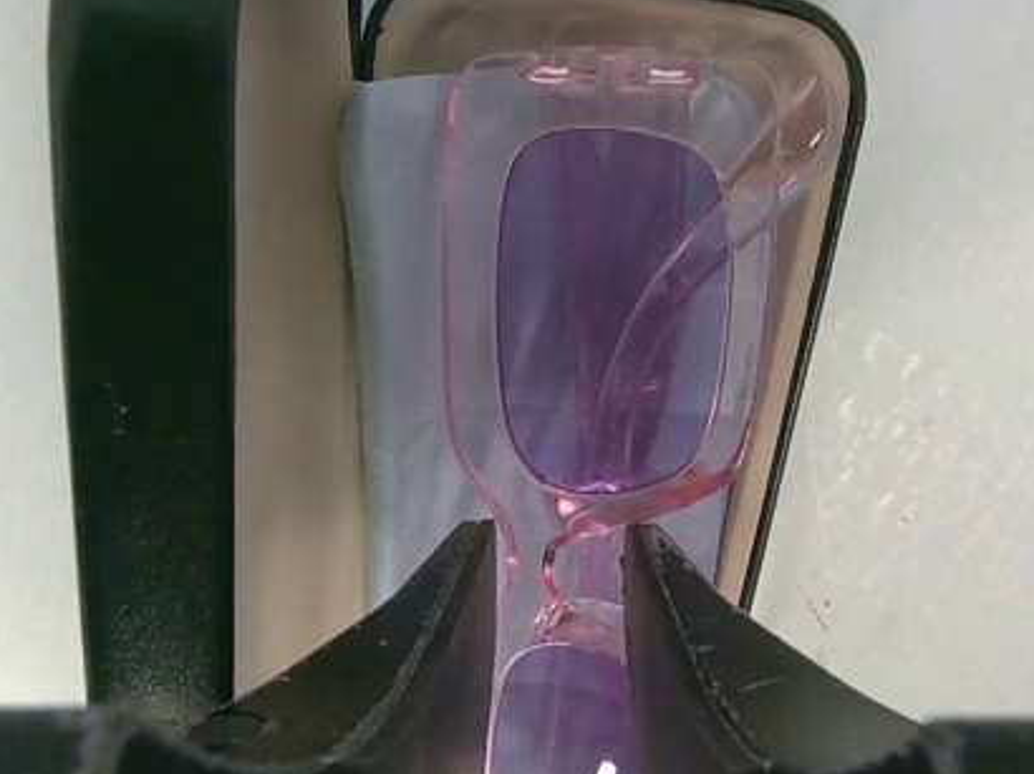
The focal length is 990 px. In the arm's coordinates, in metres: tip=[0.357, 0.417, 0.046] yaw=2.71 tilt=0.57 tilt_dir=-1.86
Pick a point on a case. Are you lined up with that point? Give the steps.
Case: pixel (210, 46)
Going straight down, the gripper lands at: (562, 523)
Gap right in the picture ≈ -0.018 m
Gap up in the picture ≈ 0.068 m
Picture right, in the arm's axes = (cos(yaw), sin(yaw)) = (cos(2.71), sin(2.71)) = (-0.908, 0.418)
Picture up, in the arm's axes = (-sin(yaw), cos(yaw)) = (-0.418, -0.908)
Move = gap right × picture right + gap up × picture up = -0.018 × (-0.908, 0.418) + 0.068 × (-0.418, -0.908) = (-0.012, -0.069) m
New position = tip + move = (0.357, 0.417) + (-0.012, -0.069) = (0.345, 0.348) m
Distance to move = √((-0.012)² + (-0.069)²) = 0.070 m
Lined up (within 0.02 m)? 0.070 ≥ 0.02, so no
